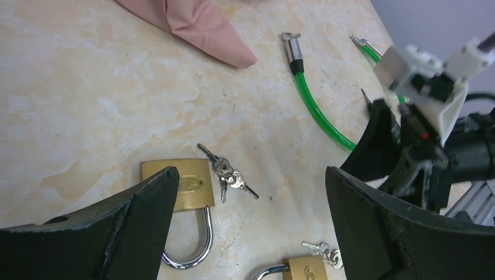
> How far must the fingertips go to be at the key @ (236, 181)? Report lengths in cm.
14.0cm.
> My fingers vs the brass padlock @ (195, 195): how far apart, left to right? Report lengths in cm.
Left 5.4cm.
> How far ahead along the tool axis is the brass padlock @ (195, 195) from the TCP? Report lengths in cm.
3.5cm.
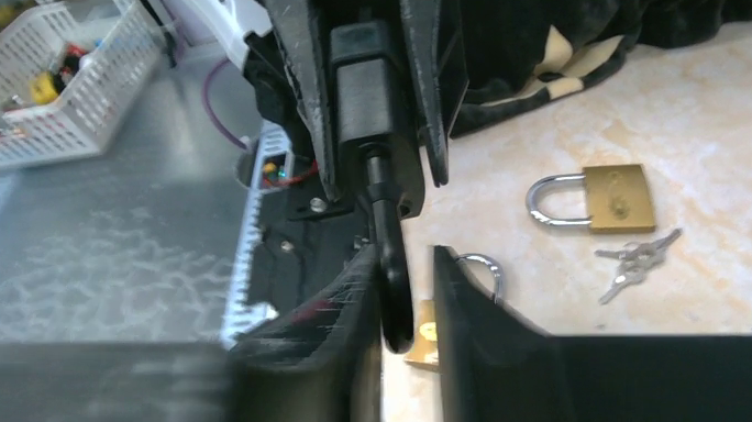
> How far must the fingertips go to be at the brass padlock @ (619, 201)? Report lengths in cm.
29.5cm.
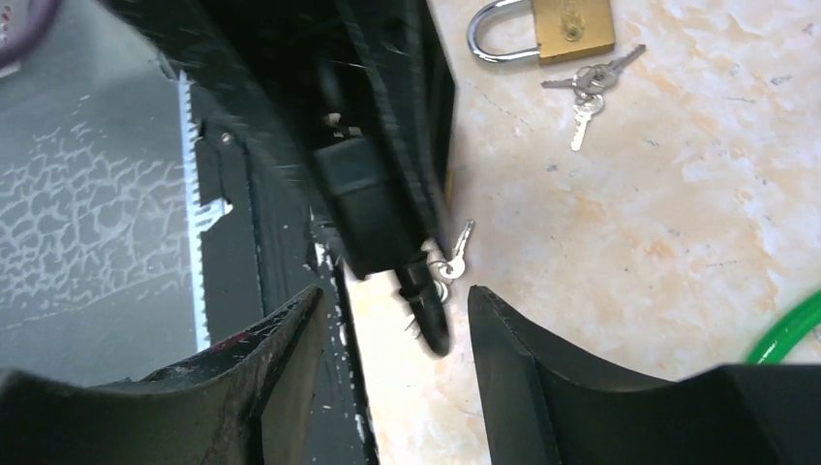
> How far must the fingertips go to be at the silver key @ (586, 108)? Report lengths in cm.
21.6cm.
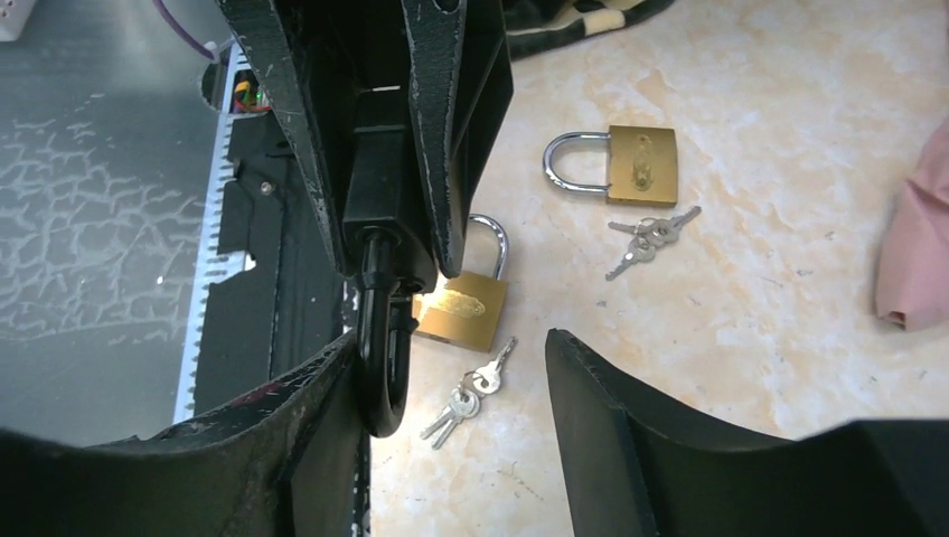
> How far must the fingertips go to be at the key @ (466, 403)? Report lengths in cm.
18.3cm.
